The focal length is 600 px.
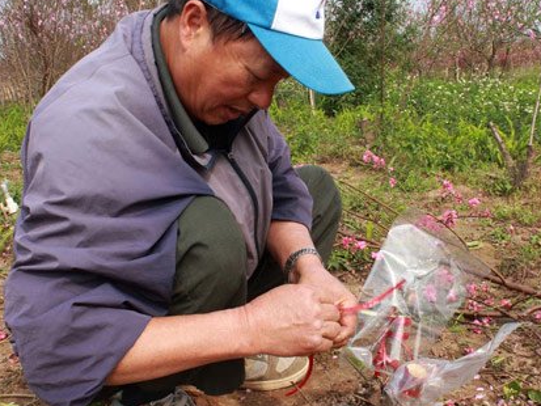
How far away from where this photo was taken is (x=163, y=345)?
3.78 feet

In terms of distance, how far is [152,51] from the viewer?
4.32ft

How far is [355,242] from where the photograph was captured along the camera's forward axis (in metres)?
2.64

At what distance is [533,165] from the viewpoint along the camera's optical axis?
4395mm

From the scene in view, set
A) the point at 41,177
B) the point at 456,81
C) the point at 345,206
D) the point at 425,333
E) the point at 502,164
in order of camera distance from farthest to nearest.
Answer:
the point at 456,81 → the point at 502,164 → the point at 345,206 → the point at 425,333 → the point at 41,177

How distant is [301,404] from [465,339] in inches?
26.8

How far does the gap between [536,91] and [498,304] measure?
6.72m

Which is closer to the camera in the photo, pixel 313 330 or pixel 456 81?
pixel 313 330

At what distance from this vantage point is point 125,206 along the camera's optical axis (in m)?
1.16

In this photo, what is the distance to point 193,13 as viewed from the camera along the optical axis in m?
1.21

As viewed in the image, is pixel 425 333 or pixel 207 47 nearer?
pixel 207 47

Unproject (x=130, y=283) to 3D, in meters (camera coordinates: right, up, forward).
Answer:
(-0.28, -0.16, 1.19)

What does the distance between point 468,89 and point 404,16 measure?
1278mm

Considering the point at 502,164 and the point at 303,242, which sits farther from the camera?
the point at 502,164

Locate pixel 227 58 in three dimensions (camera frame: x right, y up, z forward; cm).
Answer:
(-8, 29, 120)

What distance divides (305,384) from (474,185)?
2.55 m

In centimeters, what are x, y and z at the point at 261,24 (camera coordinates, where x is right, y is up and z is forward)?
(-2, 34, 114)

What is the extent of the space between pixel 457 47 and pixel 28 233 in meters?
11.6

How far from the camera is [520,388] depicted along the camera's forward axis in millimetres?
1737

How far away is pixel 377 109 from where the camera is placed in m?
5.70

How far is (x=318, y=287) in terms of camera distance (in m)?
1.36

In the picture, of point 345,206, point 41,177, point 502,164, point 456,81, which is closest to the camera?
point 41,177

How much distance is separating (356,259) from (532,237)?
97 centimetres
